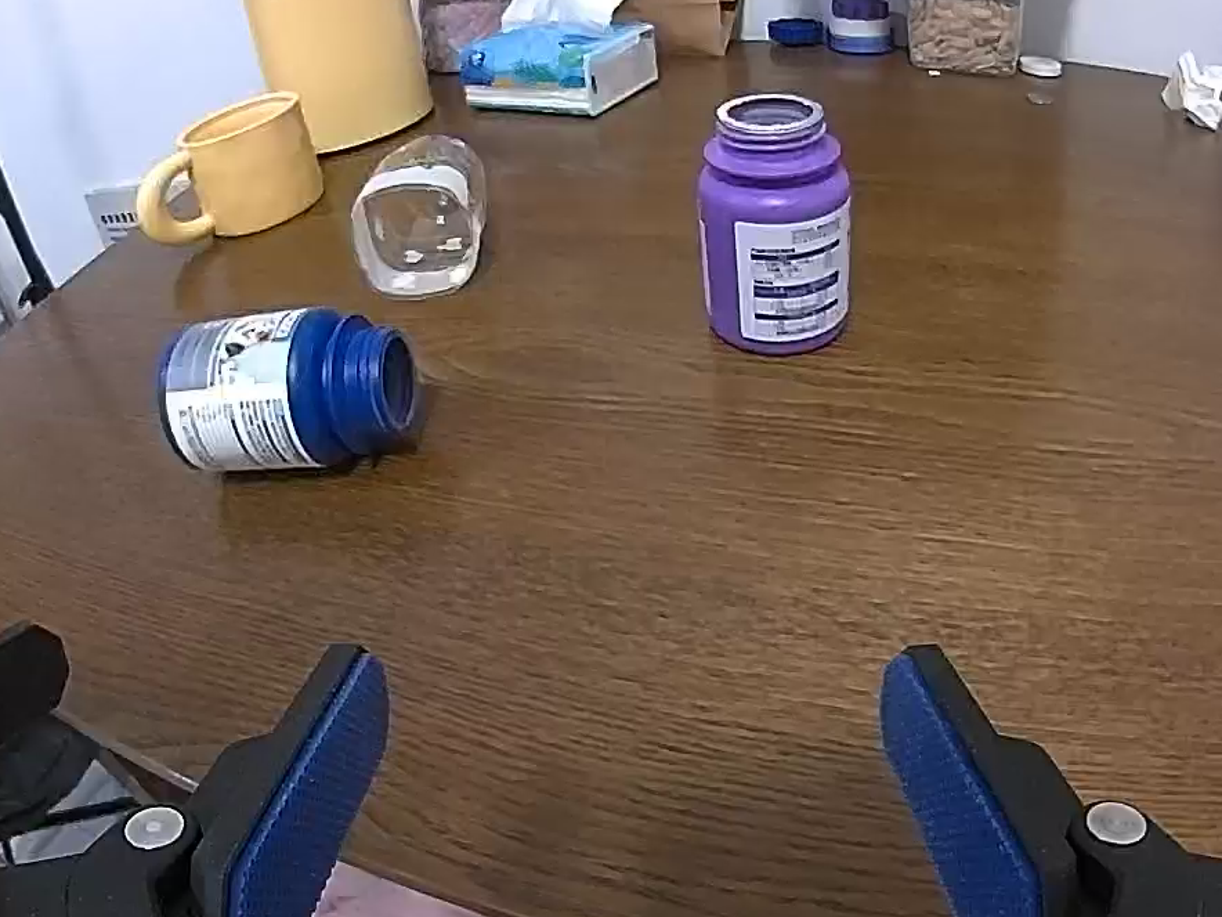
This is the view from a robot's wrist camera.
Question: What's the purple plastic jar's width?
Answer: 5.9cm

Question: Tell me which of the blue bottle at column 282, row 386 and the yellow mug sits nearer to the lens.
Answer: The blue bottle

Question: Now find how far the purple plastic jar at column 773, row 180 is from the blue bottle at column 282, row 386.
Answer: 19.7cm

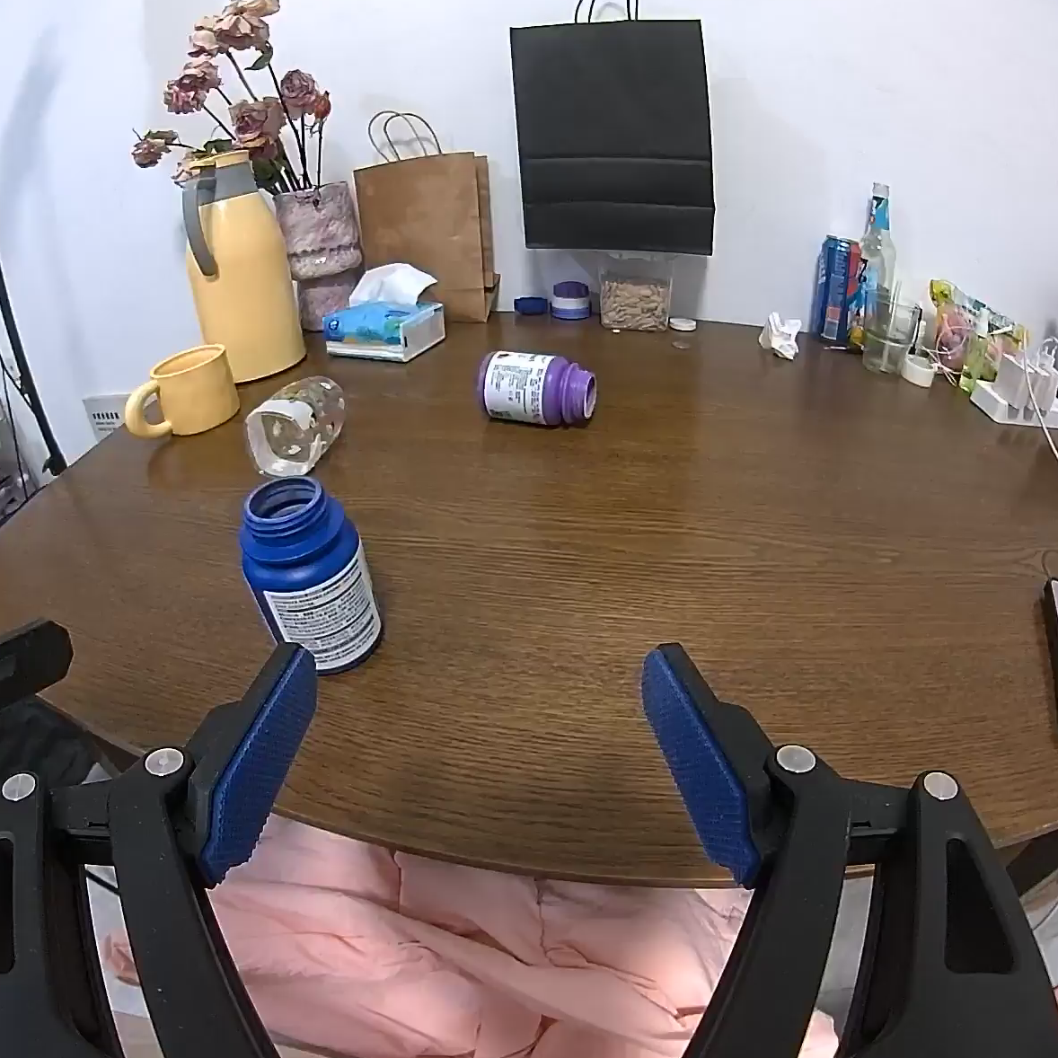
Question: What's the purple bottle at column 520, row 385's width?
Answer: 6.1cm

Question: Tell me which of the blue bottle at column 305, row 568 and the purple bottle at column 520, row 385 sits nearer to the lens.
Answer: The blue bottle

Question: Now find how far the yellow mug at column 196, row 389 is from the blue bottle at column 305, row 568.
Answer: 39.9cm

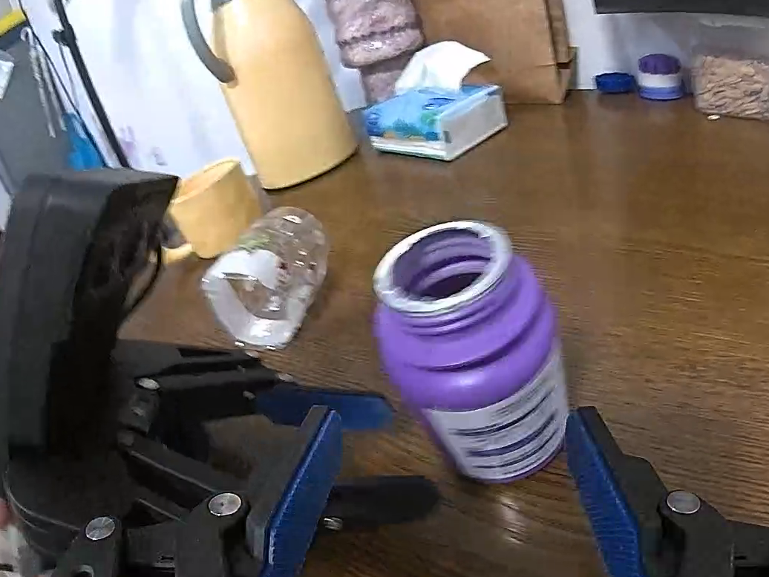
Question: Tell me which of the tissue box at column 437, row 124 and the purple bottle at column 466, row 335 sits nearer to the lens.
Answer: The purple bottle

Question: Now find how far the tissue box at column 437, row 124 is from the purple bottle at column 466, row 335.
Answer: 34.6cm

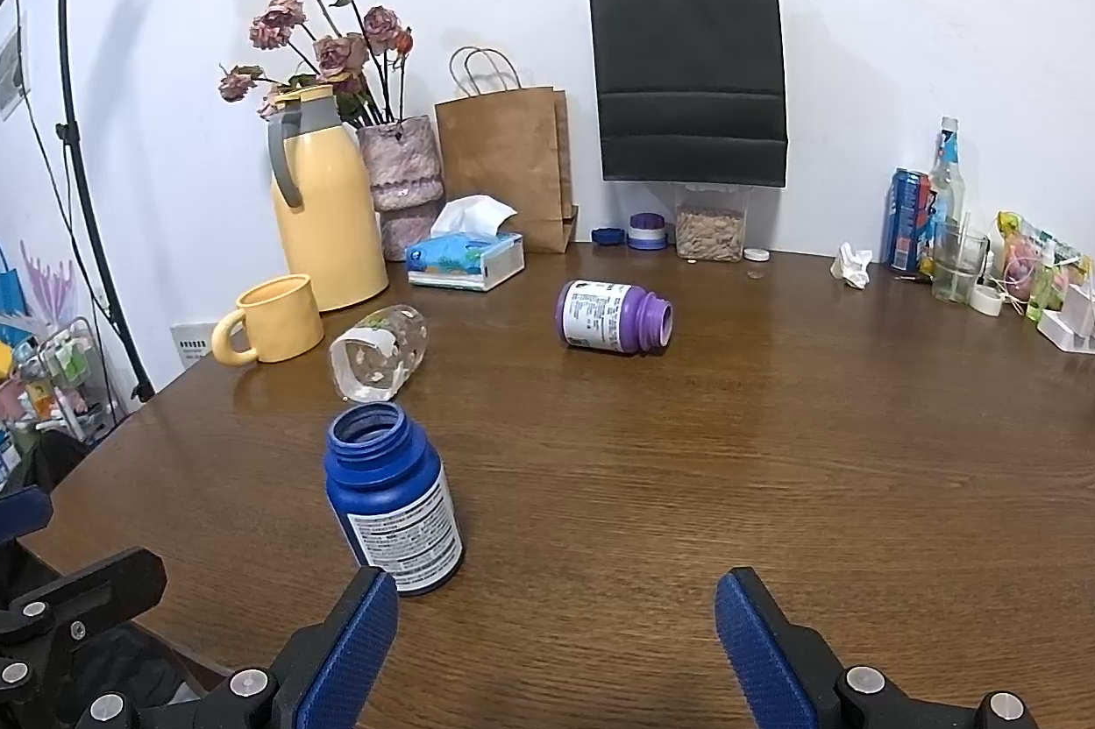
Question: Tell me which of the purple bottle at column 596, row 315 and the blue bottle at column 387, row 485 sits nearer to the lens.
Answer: The blue bottle

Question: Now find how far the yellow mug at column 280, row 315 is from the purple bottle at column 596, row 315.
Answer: 34.9cm

